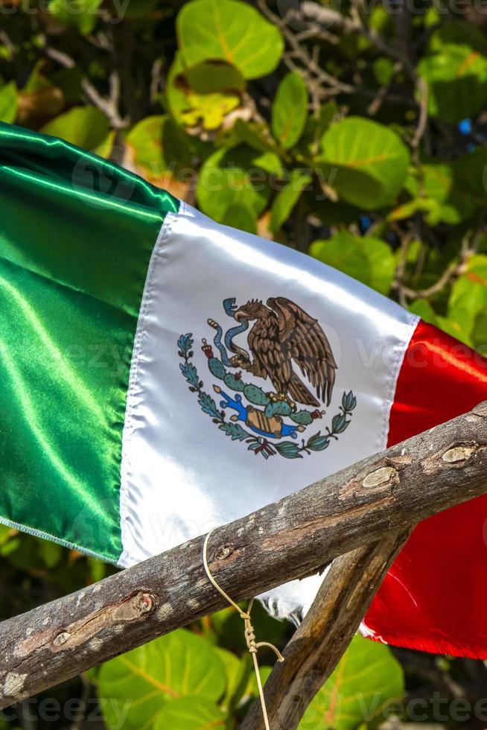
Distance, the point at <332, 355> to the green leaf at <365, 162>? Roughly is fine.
About 0.5 m.
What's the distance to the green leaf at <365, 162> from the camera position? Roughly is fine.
About 1.7 m.
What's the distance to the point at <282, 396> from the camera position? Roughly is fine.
About 1.3 m.
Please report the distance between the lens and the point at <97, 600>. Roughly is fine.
About 1.1 m.
